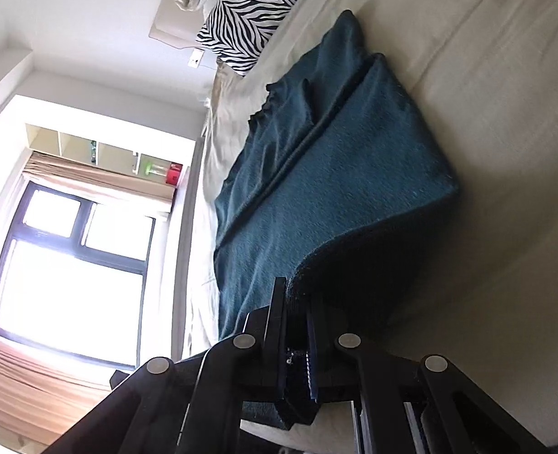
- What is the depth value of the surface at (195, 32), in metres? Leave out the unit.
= 1.60
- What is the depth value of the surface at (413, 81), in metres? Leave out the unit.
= 0.22
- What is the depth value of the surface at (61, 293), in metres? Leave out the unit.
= 1.97
